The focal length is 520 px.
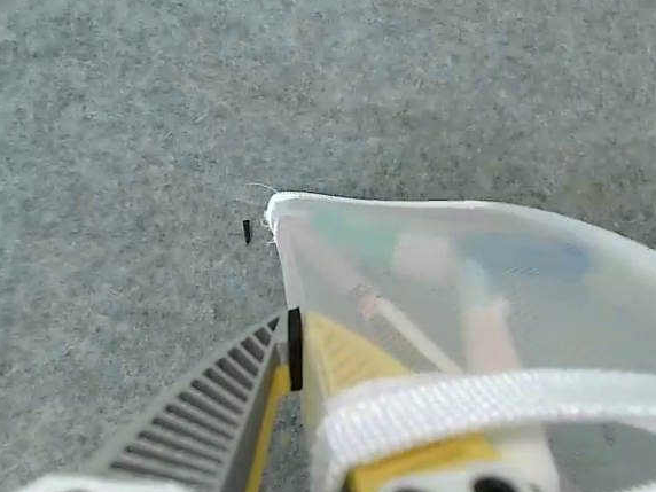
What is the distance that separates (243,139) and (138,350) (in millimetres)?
116

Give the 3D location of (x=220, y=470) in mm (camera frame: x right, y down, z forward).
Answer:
(-16, 34, 79)

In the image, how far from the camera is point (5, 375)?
0.228 metres

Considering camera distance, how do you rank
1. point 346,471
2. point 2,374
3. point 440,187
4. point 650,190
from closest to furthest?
point 346,471, point 2,374, point 440,187, point 650,190

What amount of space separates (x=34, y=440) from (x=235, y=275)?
0.374 ft

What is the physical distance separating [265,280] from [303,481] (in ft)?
0.343

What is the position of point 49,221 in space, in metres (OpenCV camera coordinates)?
(-0.127, -0.011, 0.240)

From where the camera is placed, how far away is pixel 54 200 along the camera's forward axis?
0.790 feet

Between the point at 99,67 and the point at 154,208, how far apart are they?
0.072 m

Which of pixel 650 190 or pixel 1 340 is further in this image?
pixel 650 190

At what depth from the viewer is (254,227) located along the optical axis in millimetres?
271

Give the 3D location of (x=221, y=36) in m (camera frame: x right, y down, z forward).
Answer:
(-0.055, -0.108, 0.270)

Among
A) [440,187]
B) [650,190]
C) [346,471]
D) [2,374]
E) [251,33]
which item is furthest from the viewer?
[650,190]

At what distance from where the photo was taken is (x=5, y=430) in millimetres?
226

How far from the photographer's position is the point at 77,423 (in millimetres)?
237

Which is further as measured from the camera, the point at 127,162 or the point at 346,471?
the point at 127,162

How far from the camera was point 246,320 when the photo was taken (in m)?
0.267

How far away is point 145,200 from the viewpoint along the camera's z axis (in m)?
0.253

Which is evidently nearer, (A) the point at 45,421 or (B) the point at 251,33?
(A) the point at 45,421

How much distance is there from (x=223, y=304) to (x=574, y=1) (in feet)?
0.970

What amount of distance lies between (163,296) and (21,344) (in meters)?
0.063

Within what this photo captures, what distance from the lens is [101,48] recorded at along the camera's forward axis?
252mm

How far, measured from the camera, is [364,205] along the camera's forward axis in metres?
0.271
